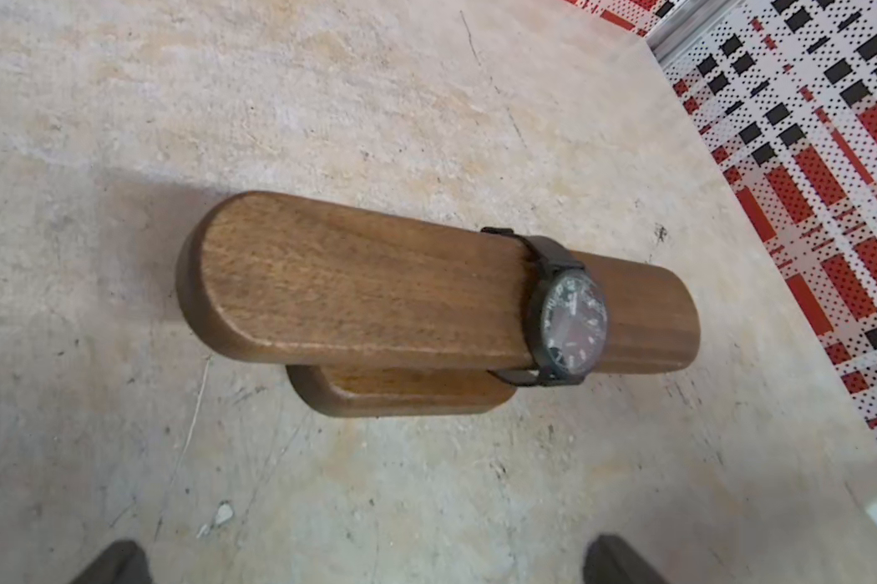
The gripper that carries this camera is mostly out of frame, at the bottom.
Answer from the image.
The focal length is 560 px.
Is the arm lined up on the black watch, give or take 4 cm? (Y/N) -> N
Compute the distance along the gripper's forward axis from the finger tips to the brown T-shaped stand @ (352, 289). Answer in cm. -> 9.1 cm
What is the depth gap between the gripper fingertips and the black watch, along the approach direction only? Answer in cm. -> 12.3 cm
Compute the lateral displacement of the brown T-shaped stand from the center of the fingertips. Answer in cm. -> Left: 0.3 cm
